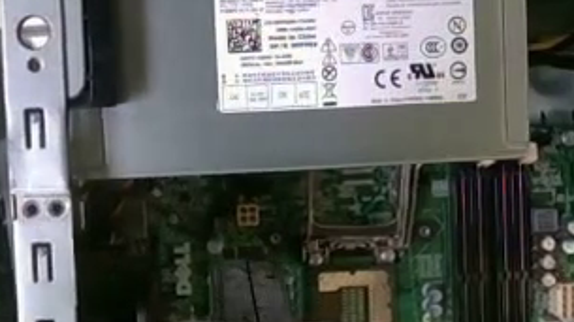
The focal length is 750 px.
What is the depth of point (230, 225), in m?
0.367
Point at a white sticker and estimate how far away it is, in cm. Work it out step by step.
Pixel: (354, 34)
Endpoints: (218, 42), (473, 30)
Size in pixels = sqrt((473 - 218)^2 + (42 - 30)^2) = 255 px
Physical size: about 7.7 cm
Depth = focal length * physical size / size in pixels = 750 * 7.7 / 255 = 22.6 cm
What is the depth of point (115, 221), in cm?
36.0
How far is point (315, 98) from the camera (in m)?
0.224
